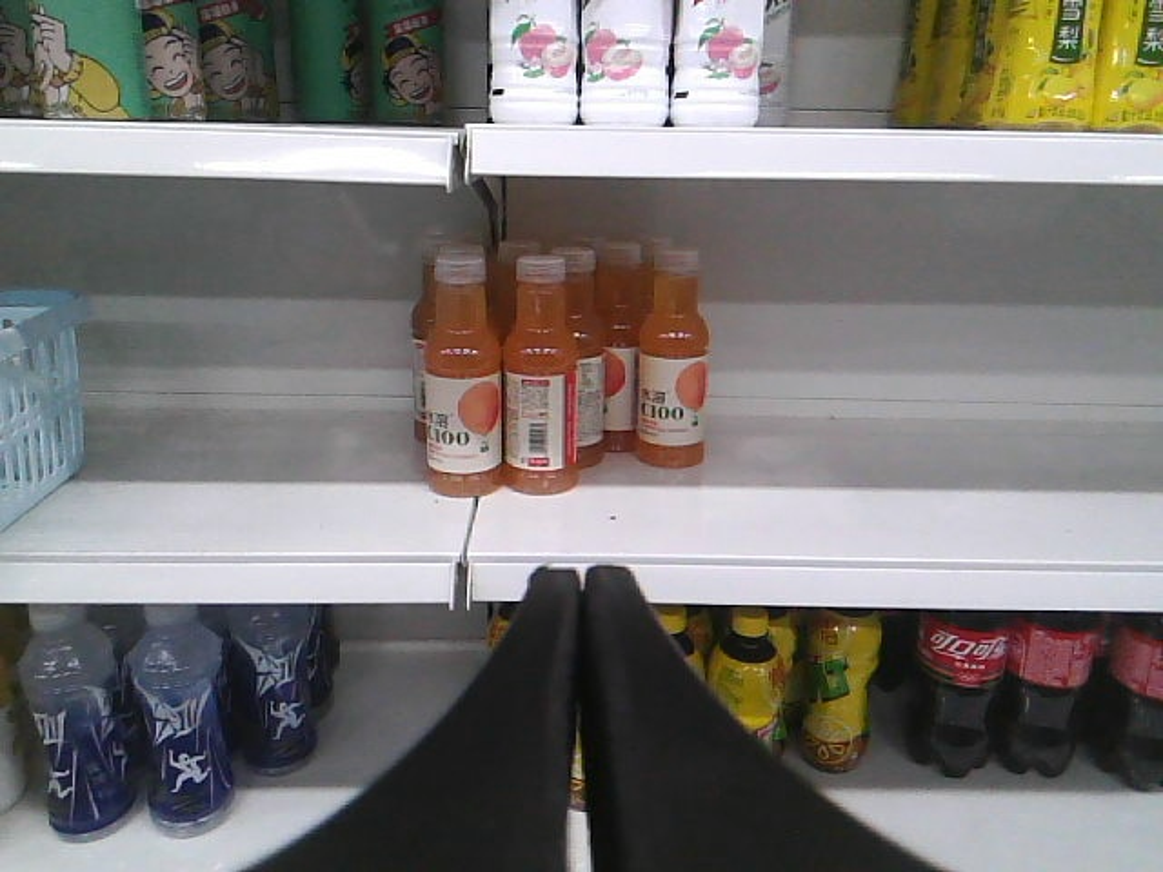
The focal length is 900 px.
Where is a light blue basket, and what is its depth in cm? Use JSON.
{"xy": [42, 422], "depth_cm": 70.0}
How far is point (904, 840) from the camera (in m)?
0.787
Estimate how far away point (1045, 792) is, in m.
0.846
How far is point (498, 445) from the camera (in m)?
0.749
